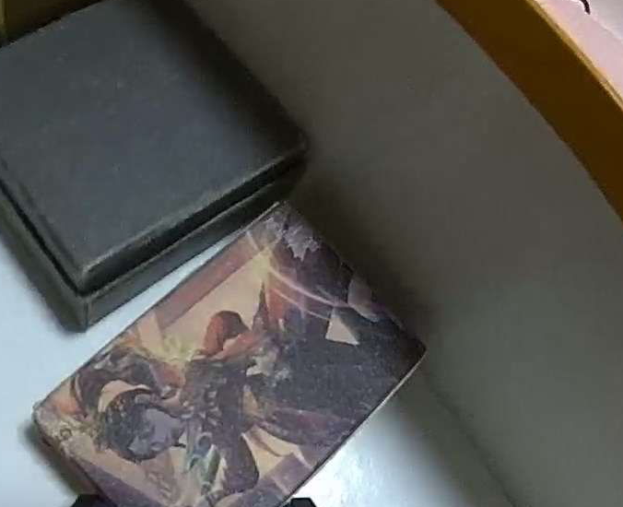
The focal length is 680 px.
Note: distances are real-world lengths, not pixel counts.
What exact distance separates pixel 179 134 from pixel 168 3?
4.6 centimetres

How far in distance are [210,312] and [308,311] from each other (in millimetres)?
23

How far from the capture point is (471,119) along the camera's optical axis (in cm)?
13.8

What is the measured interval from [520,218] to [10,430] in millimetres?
135

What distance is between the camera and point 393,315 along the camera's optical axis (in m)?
0.169

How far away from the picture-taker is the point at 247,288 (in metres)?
0.158

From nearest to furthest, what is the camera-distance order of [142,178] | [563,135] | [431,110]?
[563,135] → [431,110] → [142,178]

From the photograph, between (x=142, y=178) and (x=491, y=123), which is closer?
(x=491, y=123)

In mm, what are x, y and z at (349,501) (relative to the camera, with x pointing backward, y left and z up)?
(-182, -12, -67)

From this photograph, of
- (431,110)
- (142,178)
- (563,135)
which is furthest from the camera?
(142,178)

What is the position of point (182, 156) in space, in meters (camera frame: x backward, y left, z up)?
(-0.174, 0.032, 0.025)

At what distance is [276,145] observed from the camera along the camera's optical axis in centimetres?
18.3

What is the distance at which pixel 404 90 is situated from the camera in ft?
0.489

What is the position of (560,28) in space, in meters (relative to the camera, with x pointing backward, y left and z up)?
(-0.114, -0.045, 0.041)

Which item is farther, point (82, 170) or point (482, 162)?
point (82, 170)

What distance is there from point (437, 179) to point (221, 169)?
0.181 ft

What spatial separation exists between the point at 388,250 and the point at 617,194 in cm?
7.7

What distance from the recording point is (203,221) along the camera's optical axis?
0.175 m

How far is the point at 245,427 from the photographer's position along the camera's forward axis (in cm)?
14.5

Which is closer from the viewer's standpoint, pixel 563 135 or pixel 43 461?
pixel 563 135

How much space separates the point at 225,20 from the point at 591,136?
0.346 feet

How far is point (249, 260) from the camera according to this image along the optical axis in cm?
16.4

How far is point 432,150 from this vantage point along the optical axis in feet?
0.499
